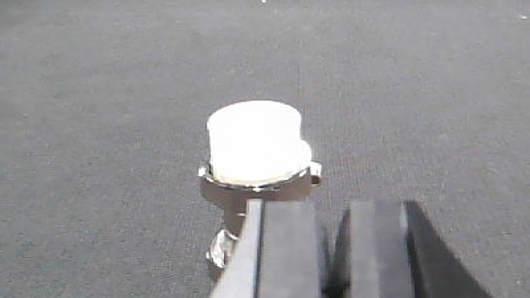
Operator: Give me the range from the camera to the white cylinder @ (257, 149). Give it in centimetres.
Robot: ~26.5 cm.
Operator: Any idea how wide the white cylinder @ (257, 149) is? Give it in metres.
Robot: ~0.038 m.
